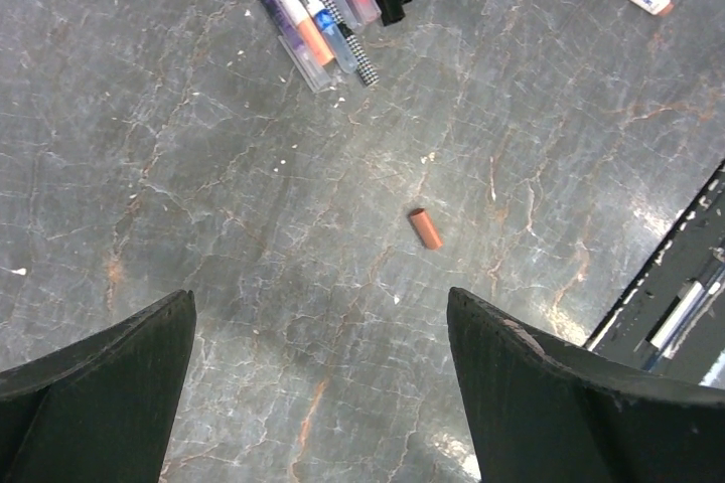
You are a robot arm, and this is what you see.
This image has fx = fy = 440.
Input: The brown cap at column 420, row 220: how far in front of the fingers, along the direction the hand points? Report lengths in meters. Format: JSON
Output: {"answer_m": 0.133}
